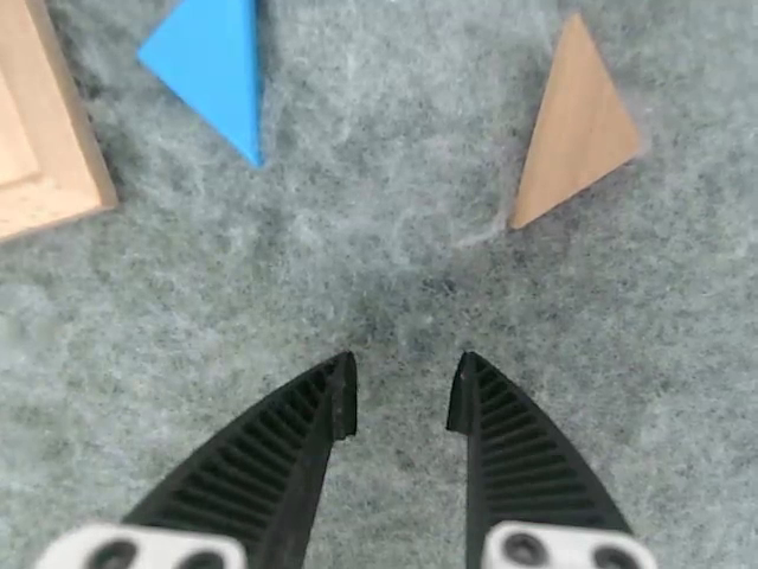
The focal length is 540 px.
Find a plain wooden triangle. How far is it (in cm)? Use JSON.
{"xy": [575, 125], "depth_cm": 12.2}
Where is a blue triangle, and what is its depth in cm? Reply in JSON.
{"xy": [214, 61], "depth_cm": 11.6}
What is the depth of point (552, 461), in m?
0.09
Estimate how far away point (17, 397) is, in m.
0.13
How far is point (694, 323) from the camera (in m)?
0.14
